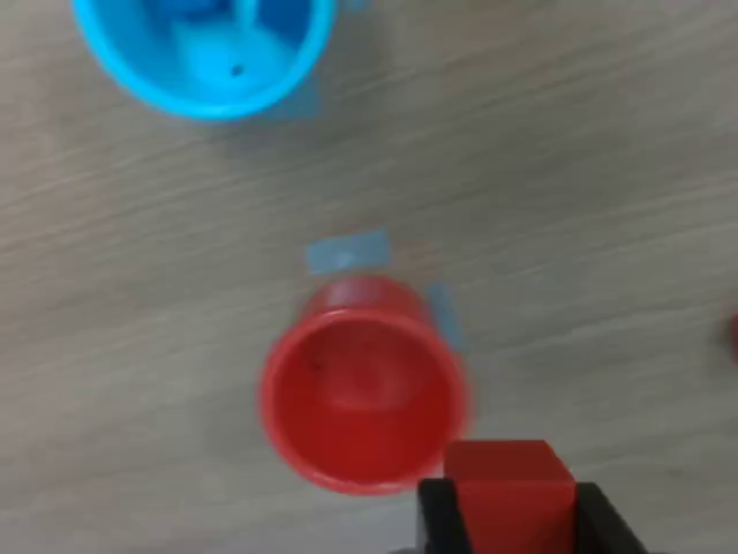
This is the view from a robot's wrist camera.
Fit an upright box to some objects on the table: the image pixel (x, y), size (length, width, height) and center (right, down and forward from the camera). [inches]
red object: [363, 394], [3.6, 3.5, 3.0], [0.0, 1.8, 13.7] in

